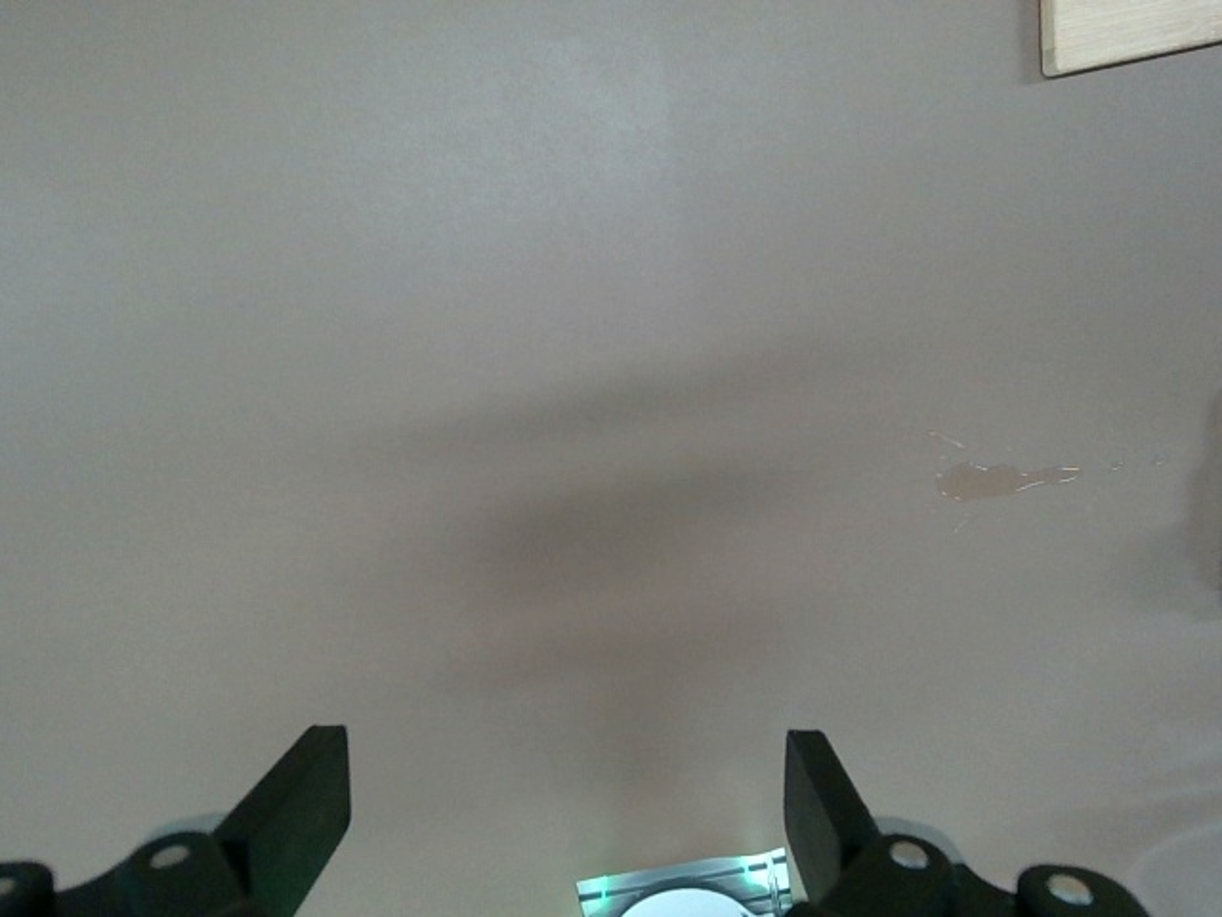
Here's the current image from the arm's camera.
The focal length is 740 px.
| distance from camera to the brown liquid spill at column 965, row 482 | 575 mm. |
